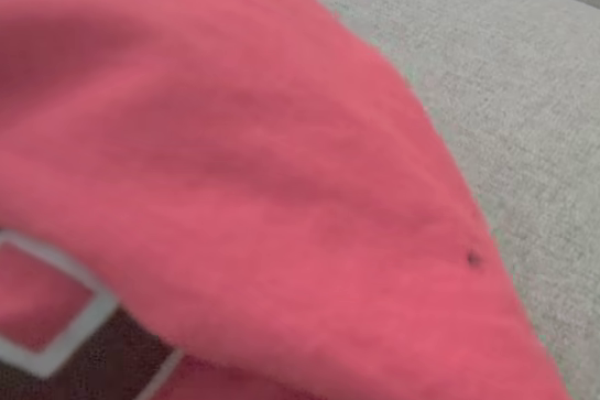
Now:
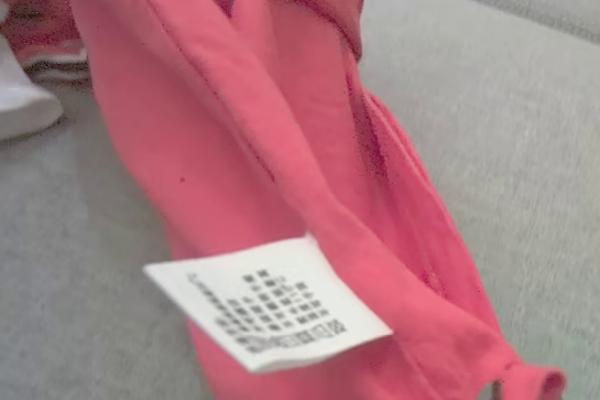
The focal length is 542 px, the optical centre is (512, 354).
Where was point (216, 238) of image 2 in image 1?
out of view
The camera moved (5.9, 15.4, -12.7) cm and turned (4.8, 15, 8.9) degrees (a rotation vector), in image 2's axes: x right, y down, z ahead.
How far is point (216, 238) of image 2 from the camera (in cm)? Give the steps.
Same point in image 1: out of view, so can't triangulate
Depth by eye ≈ 13.8 cm
